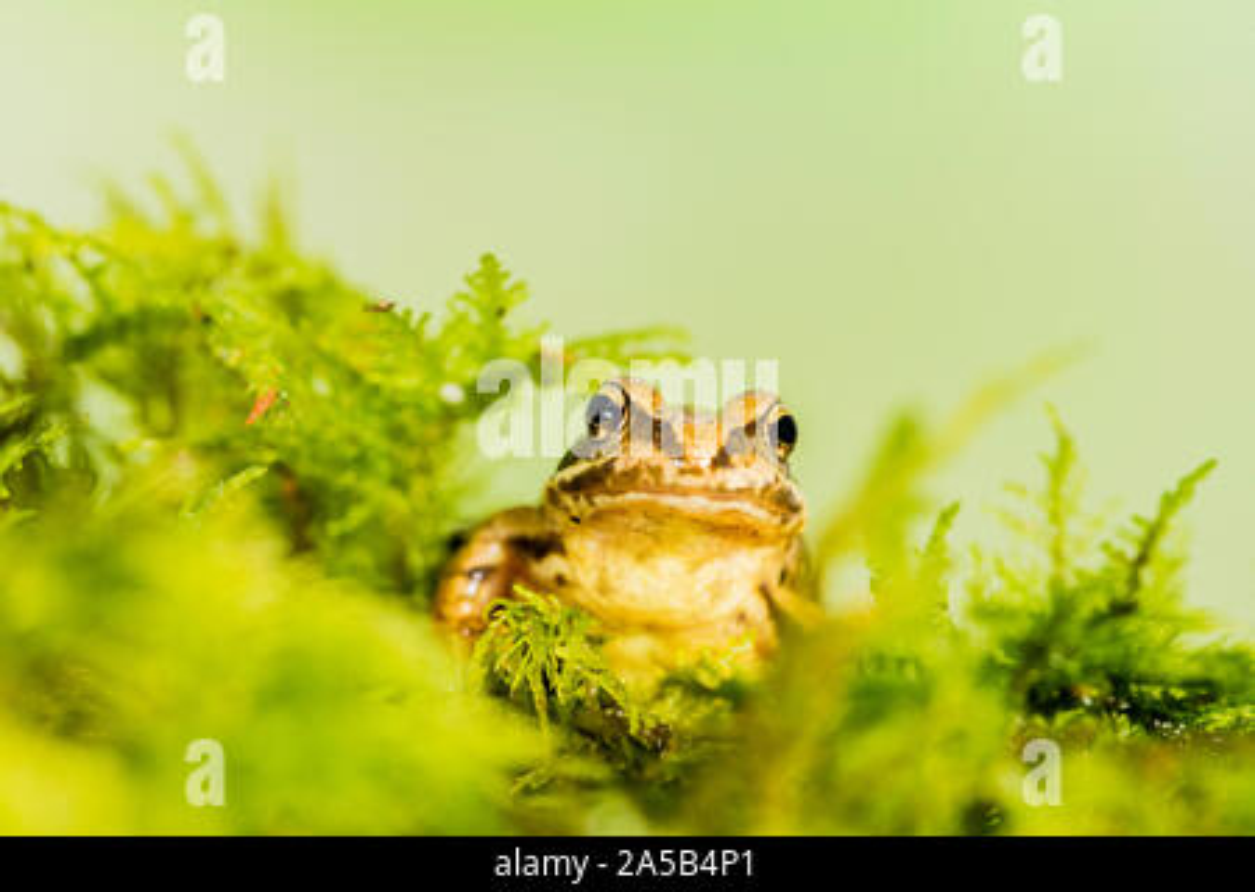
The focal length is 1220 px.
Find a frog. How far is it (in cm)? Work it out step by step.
Pixel: (653, 533)
Endpoints: (436, 595), (799, 491)
Apparent span = sqrt((799 - 436)**2 + (595 - 491)**2) = 378 px
True span ~ 3.2 cm
Distance from the camera = focal length * true span / apparent span = 1220 * 3.2 / 378 = 10.3 cm
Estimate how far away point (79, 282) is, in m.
0.096
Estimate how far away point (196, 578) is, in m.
0.060
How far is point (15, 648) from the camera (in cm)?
6.2
